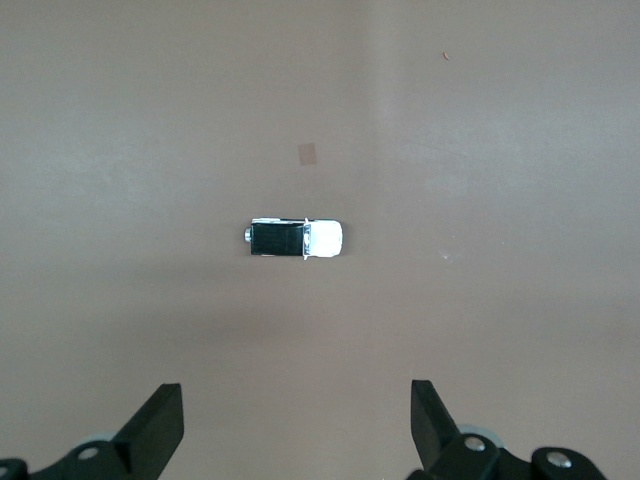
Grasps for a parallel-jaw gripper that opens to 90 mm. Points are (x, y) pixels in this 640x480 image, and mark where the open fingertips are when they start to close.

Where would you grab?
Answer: [[294, 260], [295, 213]]

